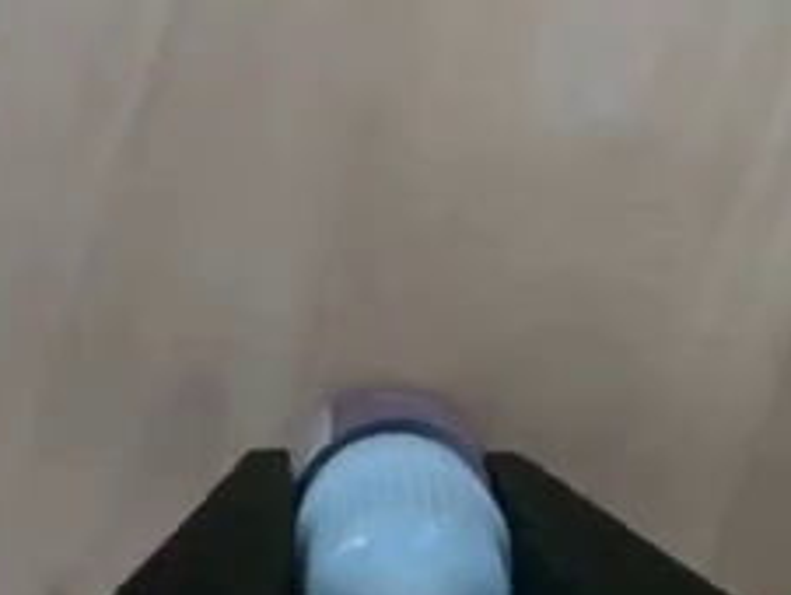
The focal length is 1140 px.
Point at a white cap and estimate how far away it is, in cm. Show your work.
Position in the image: (404, 530)
Opposite edges: (304, 574), (507, 562)
Apparent size = √((507 - 304)² + (574 - 562)²) = 203 px
Real size ≈ 1.5 cm
Depth = focal length · real size / apparent size = 1140 · 1.5 / 203 = 8.4 cm
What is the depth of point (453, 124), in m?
0.116
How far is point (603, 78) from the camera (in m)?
0.114
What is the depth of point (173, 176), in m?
0.119
